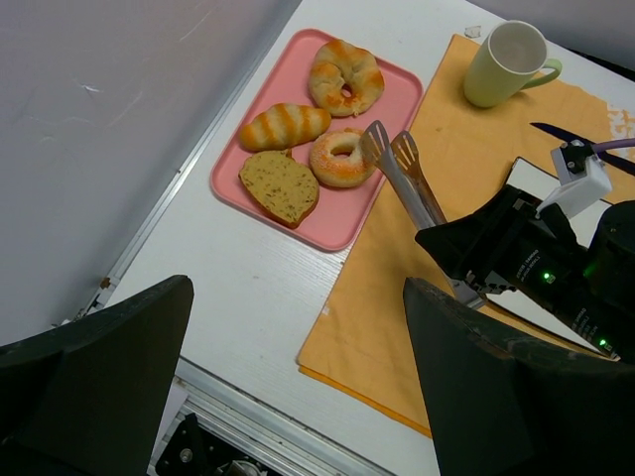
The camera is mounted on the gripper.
Q1. Determine the vector, in m, from the camera's origin to the bread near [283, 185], with components along x right, y down, z forward.
A1. (-0.036, -0.076, 0.529)

